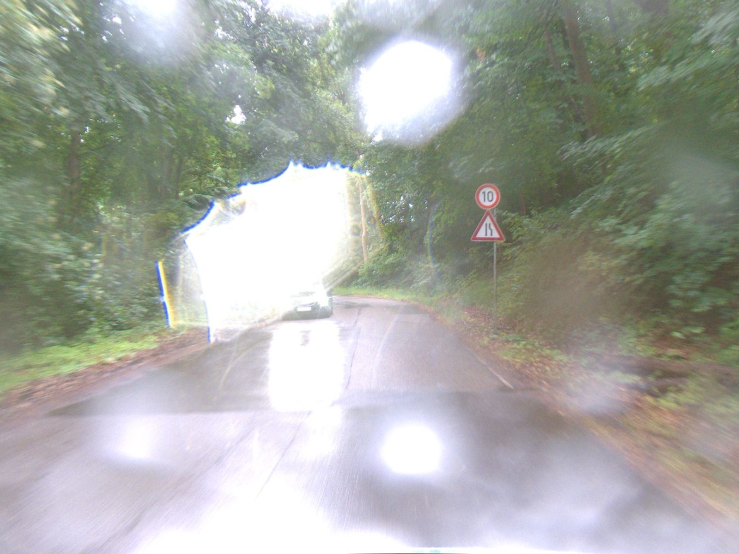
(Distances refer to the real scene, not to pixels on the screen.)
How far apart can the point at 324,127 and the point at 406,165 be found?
16.5ft

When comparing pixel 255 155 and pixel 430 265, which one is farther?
pixel 430 265

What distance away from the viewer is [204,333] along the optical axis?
67.5 ft

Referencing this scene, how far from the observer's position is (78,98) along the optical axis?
1651cm

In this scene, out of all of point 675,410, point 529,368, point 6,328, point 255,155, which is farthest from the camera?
point 255,155

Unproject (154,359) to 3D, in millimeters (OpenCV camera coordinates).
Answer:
(-4044, 1485, 14283)

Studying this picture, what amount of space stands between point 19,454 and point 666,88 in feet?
39.9

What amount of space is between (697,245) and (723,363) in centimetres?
293

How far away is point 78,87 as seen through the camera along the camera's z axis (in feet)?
54.9

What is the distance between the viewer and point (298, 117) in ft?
158

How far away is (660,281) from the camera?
13.9m

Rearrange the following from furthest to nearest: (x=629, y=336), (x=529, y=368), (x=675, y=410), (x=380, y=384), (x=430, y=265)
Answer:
(x=430, y=265)
(x=629, y=336)
(x=529, y=368)
(x=380, y=384)
(x=675, y=410)

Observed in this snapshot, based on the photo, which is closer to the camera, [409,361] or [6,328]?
[409,361]

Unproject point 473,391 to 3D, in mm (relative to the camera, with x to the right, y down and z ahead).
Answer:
(1355, 1430, 9699)

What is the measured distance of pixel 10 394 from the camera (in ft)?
32.2

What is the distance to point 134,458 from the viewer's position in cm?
651

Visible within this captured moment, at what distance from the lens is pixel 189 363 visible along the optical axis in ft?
43.8

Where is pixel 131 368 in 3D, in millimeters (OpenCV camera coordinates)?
(-4035, 1484, 12886)

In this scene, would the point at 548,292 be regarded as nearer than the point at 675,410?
No

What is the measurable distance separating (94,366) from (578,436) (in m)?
8.61

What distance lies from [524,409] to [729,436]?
2.18m

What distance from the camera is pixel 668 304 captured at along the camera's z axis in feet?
47.0

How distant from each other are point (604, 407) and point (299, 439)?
3420mm
